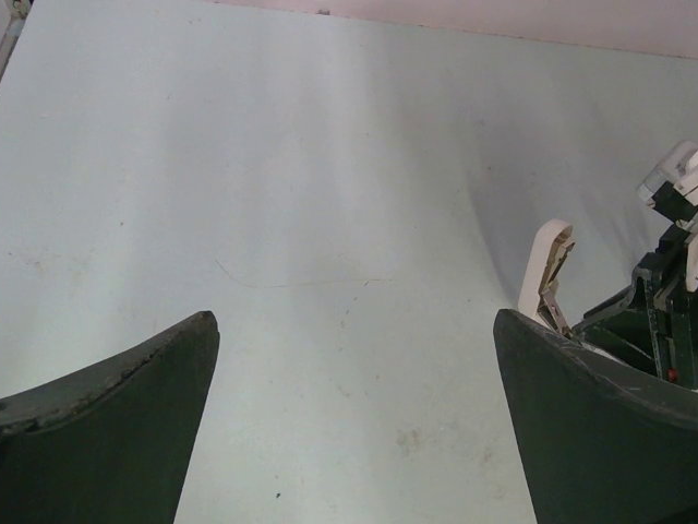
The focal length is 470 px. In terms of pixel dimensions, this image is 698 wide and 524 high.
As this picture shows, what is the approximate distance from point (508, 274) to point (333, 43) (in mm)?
366

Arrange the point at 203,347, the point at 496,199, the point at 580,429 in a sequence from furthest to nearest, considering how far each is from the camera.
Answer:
the point at 496,199 > the point at 203,347 > the point at 580,429

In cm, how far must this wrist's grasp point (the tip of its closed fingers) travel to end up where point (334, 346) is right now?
26.3

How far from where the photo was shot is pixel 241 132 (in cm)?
50.4

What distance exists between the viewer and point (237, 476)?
1.145 feet

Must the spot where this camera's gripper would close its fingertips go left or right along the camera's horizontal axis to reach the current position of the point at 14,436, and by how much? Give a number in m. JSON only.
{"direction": "left", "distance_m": 0.047}

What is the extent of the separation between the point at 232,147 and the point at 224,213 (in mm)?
82

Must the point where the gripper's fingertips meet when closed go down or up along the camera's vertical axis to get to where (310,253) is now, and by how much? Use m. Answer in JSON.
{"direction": "up", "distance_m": 0.026}

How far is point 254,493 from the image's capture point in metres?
0.34

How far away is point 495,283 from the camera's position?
0.46 meters

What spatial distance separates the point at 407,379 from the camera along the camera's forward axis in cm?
40.2

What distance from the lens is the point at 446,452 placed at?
1.240 feet

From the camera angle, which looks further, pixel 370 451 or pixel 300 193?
pixel 300 193

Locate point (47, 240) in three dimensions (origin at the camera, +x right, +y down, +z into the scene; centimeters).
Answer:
(-26.3, -1.9, 41.4)

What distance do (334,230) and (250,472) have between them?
0.23 m

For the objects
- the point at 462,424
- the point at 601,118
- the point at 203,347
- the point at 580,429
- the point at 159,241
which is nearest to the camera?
the point at 580,429

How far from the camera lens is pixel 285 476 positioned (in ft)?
1.16

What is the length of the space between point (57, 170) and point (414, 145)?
1.196 ft

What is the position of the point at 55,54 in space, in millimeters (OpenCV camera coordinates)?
(-322, -228, 519)

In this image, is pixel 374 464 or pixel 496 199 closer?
pixel 374 464

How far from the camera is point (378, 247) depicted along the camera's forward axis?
461 mm

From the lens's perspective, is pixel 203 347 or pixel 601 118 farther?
pixel 601 118

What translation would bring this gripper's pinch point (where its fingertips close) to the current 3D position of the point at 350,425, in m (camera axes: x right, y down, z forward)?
(-0.001, 0.114, 0.228)

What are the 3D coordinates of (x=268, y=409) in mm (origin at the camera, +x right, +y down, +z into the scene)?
(-64, 118, 374)

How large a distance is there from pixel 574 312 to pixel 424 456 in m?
0.21

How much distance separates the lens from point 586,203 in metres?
0.53

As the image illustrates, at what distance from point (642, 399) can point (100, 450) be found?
93 millimetres
